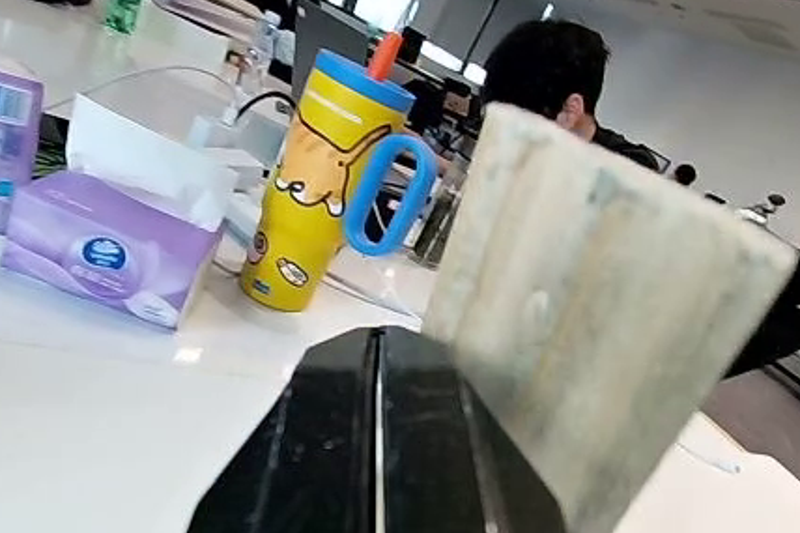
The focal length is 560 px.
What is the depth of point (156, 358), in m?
0.36
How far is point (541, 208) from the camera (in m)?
0.09
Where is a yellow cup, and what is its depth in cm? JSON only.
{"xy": [346, 141], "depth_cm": 41.9}
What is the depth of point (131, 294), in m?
0.38
